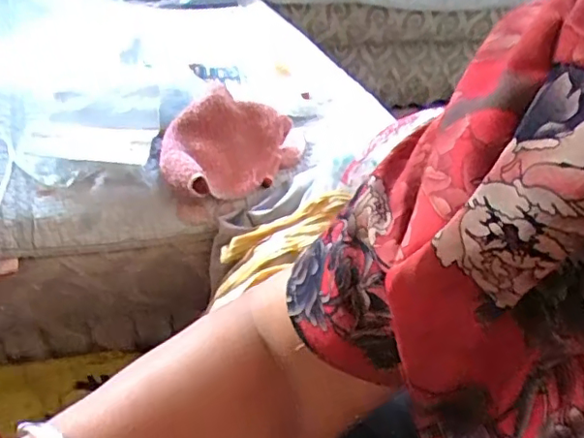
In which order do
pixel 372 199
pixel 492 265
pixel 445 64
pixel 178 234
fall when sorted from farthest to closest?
pixel 445 64 → pixel 178 234 → pixel 372 199 → pixel 492 265

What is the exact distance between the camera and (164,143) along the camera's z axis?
2.239ft

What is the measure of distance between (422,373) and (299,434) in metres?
0.11

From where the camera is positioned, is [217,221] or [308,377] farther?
[217,221]

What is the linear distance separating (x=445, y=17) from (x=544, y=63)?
1.72 metres

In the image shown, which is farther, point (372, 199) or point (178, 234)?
point (178, 234)

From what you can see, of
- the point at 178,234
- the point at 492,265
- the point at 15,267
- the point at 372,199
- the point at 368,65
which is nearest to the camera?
the point at 492,265

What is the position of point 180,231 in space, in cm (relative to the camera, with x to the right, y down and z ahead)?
(-13.2, 1.4, 67.2)

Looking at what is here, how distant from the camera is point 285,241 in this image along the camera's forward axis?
593mm

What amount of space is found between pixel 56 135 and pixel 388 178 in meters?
0.52

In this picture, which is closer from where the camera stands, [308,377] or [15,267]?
[308,377]

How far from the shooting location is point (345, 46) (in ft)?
5.57

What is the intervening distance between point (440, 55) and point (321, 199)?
1.49 m

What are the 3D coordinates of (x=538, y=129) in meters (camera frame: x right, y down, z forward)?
(0.081, -0.030, 0.196)

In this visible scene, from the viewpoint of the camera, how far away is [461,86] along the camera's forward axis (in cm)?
23.0

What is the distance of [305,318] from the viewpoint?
30.5 centimetres

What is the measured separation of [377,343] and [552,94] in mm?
144

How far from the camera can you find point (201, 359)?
302 mm

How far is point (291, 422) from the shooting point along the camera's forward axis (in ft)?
1.09

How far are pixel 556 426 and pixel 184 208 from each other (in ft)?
1.69

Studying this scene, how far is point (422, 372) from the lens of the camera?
0.26 m

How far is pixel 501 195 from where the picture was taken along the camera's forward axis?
7.80 inches

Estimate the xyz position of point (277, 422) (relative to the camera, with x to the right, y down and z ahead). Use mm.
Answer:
(-8, 116, 328)
